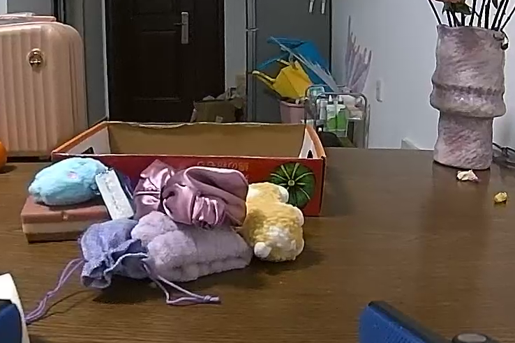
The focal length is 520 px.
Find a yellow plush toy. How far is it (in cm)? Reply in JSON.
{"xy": [275, 224], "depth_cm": 46.5}
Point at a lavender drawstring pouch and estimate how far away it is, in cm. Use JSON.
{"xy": [112, 248], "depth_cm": 42.5}
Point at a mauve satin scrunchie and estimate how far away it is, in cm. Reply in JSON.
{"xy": [192, 199], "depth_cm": 42.9}
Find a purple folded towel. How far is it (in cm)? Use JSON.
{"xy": [192, 252], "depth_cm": 43.3}
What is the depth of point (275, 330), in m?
0.373
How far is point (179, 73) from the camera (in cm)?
512.5
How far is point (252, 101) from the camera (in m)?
3.451
